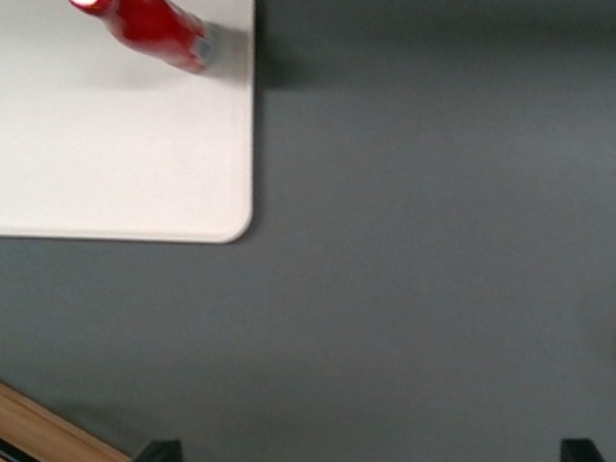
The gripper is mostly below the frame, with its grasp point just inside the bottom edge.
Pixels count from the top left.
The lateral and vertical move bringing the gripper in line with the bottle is 0.197 meters left and 0.175 meters up.
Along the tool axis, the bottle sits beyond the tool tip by 0.365 meters.
